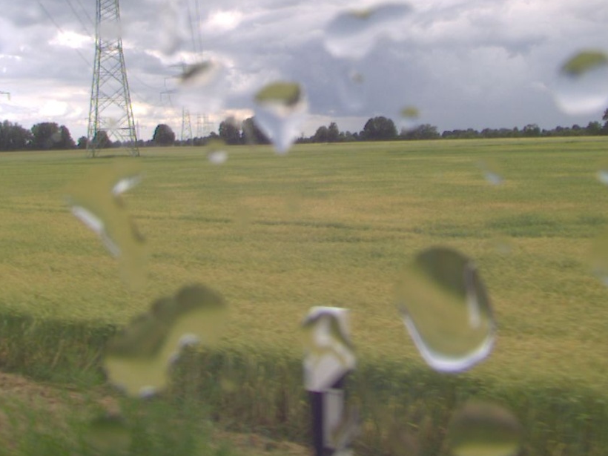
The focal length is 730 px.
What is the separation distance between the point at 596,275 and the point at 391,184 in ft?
97.2

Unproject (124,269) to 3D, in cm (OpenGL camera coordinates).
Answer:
(-318, -70, -1295)

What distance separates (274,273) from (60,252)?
568cm

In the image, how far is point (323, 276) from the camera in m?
12.3

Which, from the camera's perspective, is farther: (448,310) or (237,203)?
(237,203)

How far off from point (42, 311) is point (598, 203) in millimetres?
22878

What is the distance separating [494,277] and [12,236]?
1247 centimetres

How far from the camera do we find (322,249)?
15.8 m

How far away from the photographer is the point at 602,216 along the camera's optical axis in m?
21.4

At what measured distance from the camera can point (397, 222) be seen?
21.3 m

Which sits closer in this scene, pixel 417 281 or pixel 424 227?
pixel 417 281

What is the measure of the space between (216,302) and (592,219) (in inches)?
586

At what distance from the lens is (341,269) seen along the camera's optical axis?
1282cm

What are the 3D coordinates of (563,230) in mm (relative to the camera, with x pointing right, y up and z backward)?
(6352, -54, -17979)

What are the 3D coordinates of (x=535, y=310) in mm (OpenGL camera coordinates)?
(3039, -1031, -9727)

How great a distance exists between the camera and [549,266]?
13.0m

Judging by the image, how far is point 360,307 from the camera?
9.79 m

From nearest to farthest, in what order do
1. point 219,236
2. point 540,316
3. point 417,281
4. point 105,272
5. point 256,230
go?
point 540,316 < point 417,281 < point 105,272 < point 219,236 < point 256,230

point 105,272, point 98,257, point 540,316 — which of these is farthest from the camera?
point 98,257

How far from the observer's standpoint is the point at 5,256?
15148mm

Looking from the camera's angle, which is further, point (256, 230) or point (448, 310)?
point (256, 230)

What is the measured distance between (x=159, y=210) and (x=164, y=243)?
35.0 feet

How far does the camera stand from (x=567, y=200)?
1102 inches
